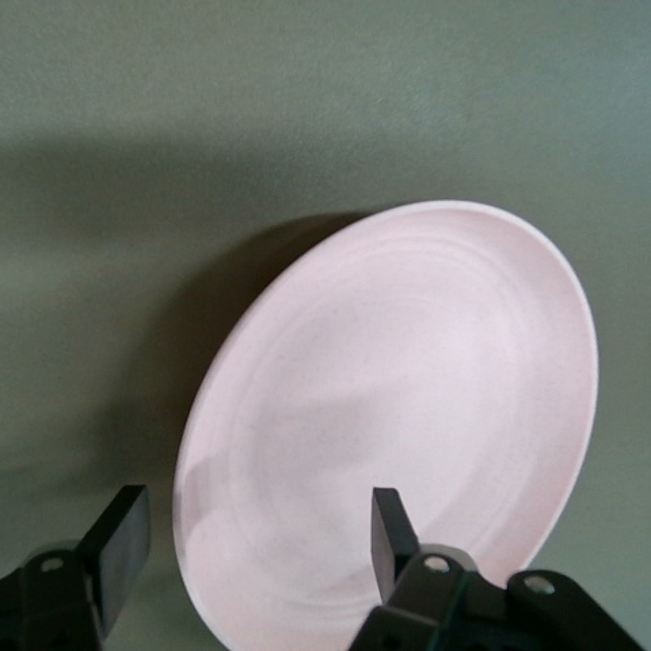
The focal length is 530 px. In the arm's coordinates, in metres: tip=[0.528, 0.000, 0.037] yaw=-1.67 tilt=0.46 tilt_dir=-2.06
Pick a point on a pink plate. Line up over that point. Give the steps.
Pink plate: at (418, 358)
Spot straight below the gripper: (226, 479)
Gap right in the picture: about 0.089 m
Gap up in the picture: about 0.033 m
Picture right, in the arm's axes = (cos(yaw), sin(yaw)) = (cos(-1.67), sin(-1.67)) = (-0.099, -0.995)
Picture up, in the arm's axes = (-sin(yaw), cos(yaw)) = (0.995, -0.099)
Move = gap right * picture right + gap up * picture up = 0.089 * (-0.099, -0.995) + 0.033 * (0.995, -0.099) = (0.024, -0.092) m
Target = tip + move = (0.528, 0.000) + (0.024, -0.092) = (0.552, -0.092) m
Distance to move = sqrt(0.024^2 + (-0.092)^2) = 0.095 m
Lined up before moving (within 0.02 m)? 0.095 >= 0.02, so no
